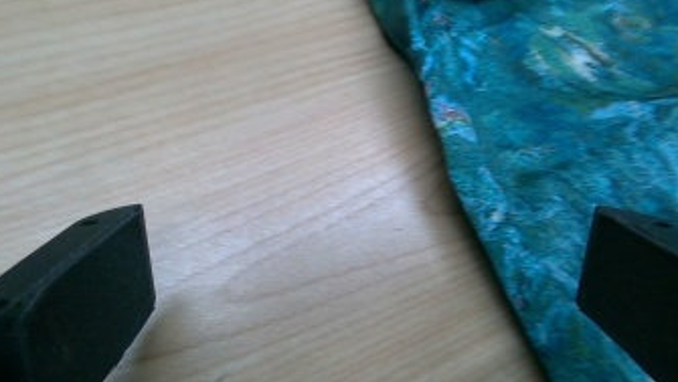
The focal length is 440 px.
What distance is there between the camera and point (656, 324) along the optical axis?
0.072m

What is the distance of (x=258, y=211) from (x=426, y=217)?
46mm

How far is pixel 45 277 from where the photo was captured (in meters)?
0.056

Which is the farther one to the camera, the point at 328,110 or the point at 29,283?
the point at 328,110

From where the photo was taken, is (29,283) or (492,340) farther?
(492,340)

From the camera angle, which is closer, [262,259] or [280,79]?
[262,259]

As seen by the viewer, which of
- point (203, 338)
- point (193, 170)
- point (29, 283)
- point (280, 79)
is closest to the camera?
point (29, 283)

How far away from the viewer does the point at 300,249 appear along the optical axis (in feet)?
0.368

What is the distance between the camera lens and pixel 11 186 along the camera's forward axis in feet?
0.359

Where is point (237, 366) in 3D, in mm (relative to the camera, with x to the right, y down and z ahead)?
(-22, 39, 95)

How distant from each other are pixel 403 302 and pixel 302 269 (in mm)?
26

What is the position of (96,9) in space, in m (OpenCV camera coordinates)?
(-0.085, -0.063, 0.149)

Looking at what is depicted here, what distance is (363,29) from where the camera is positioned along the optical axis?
16.3cm

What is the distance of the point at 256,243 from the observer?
0.111 metres

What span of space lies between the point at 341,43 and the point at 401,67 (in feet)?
0.076

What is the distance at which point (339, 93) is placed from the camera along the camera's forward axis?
0.143m

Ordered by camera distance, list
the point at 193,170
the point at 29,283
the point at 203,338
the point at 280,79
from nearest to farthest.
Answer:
the point at 29,283
the point at 203,338
the point at 193,170
the point at 280,79

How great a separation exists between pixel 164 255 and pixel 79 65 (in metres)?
0.073

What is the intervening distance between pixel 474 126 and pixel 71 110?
0.401 feet

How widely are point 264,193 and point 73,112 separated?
0.203 feet

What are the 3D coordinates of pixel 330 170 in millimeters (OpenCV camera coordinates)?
(-2, -6, 127)

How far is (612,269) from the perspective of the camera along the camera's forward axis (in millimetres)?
80

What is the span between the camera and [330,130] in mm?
135
